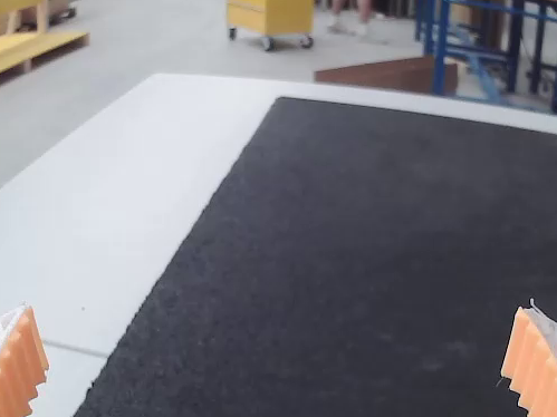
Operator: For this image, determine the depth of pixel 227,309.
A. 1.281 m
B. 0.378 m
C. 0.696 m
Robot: B. 0.378 m
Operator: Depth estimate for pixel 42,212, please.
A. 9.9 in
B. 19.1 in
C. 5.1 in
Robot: B. 19.1 in
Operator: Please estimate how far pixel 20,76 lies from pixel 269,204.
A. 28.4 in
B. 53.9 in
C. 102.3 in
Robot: C. 102.3 in
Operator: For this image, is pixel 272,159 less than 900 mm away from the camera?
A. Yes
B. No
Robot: A. Yes
